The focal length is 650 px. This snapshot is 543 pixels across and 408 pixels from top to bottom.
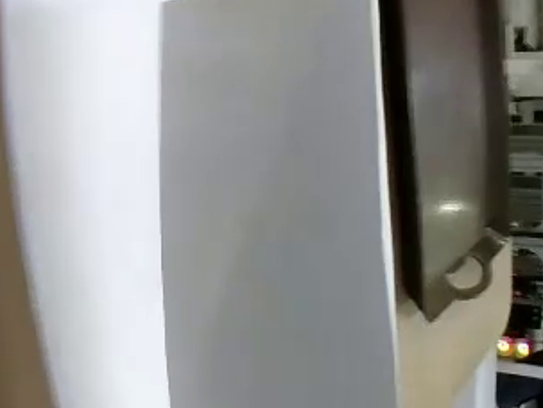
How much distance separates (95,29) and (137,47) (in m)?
0.03

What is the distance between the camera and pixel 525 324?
227.3 centimetres

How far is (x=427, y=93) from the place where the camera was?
61.8 centimetres

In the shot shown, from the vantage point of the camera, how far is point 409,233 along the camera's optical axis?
1.847ft

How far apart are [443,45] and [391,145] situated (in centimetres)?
16.1

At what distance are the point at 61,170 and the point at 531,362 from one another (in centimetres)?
254.9

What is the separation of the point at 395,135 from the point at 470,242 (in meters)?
0.24

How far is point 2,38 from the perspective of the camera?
26.0cm

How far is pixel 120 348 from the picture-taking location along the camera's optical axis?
319 millimetres

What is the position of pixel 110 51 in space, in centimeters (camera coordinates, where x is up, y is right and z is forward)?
(7.6, -8.0, 30.9)

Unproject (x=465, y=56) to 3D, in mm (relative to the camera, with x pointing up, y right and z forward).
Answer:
(173, 214, 700)

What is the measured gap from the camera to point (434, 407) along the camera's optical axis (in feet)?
2.24

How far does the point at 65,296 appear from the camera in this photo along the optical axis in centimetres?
29.0

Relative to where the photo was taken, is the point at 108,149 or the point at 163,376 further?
the point at 163,376

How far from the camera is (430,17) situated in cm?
62.1

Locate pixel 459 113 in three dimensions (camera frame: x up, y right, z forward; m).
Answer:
(0.104, 0.204, 0.690)

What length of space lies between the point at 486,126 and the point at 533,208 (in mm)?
1903

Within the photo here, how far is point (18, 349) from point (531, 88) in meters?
3.90

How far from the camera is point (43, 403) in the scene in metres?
0.28
